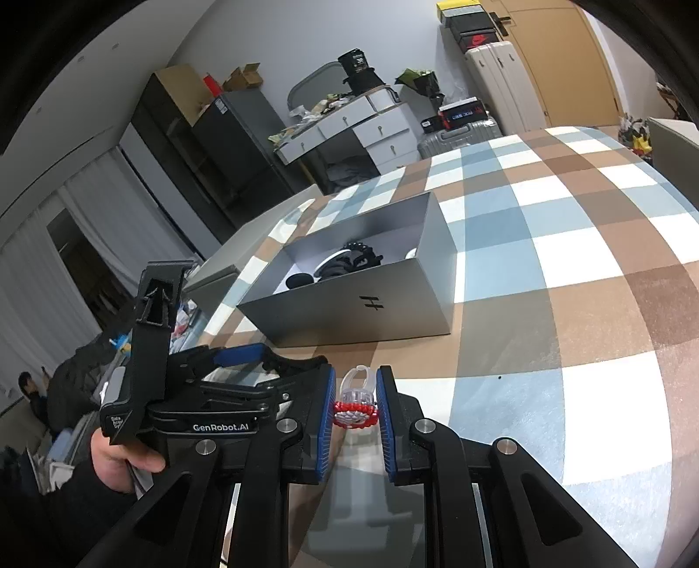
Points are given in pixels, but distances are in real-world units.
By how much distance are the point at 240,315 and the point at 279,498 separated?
0.390 metres

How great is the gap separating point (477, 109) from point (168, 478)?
5.023ft

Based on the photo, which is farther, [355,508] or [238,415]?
[238,415]

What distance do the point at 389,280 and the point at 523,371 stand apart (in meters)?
0.094

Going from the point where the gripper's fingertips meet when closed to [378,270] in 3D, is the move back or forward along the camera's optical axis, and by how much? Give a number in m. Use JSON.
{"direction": "forward", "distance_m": 0.024}

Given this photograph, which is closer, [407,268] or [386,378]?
[386,378]

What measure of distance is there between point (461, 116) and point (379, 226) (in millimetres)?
1294

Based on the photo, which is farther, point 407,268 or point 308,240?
point 308,240

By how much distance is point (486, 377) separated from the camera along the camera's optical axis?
0.447ft

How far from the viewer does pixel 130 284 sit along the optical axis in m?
2.356

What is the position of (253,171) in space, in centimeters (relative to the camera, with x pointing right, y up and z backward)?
(-83.5, 106.2, -187.6)

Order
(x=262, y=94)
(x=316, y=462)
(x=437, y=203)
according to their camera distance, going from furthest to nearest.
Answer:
(x=262, y=94), (x=437, y=203), (x=316, y=462)

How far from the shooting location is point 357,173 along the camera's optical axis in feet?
6.160

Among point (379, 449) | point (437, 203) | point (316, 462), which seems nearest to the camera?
point (316, 462)

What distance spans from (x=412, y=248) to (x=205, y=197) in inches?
110.53

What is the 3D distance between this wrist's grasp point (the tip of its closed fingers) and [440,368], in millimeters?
58

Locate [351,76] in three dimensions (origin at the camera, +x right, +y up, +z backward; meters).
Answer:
(-0.036, 1.424, -1.247)

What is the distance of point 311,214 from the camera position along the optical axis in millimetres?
599

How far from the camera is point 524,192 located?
0.243m

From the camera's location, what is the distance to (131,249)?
2.353 meters

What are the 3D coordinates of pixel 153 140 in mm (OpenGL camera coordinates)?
(-2156, 1732, -1842)

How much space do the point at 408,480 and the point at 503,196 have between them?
0.987 feet

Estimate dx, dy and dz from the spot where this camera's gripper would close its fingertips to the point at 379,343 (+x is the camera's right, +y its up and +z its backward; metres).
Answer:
(0.016, 0.006, -0.073)

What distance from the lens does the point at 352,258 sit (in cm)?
24.9

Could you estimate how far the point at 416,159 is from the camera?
152.5 cm

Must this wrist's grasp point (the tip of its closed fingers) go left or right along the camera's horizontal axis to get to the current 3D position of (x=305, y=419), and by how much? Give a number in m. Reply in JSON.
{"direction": "left", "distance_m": 0.018}

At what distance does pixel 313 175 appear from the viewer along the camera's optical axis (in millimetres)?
1986
